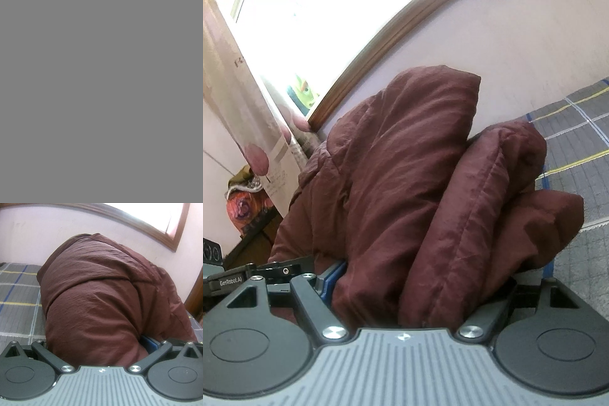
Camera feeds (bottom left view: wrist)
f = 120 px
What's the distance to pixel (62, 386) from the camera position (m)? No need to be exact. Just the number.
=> 0.04
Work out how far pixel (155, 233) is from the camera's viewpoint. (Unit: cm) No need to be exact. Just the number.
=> 67
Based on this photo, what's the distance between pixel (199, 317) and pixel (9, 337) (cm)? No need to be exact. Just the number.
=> 161
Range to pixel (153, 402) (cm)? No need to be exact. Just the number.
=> 3
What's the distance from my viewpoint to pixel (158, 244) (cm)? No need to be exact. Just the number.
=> 72
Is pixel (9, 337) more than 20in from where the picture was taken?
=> no
